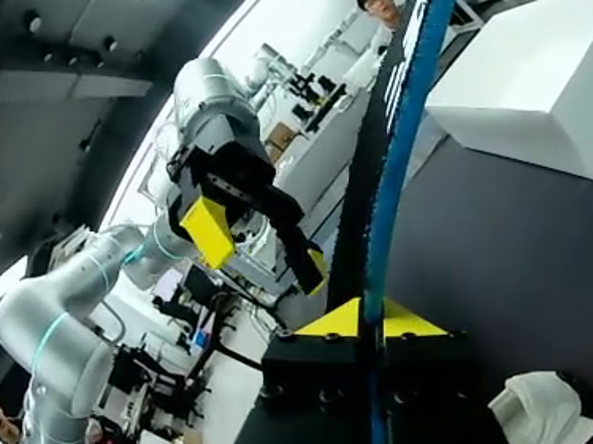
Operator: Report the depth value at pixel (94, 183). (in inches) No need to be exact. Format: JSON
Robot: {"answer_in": 186}
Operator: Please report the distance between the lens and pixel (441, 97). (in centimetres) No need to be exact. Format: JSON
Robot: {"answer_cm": 55}
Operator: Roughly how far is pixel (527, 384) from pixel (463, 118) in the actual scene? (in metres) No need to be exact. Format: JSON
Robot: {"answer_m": 0.46}
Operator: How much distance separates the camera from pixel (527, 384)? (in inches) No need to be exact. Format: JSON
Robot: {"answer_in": 8}
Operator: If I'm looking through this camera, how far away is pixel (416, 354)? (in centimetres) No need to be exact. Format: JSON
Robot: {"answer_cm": 8}
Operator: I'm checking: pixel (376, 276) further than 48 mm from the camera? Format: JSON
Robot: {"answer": true}
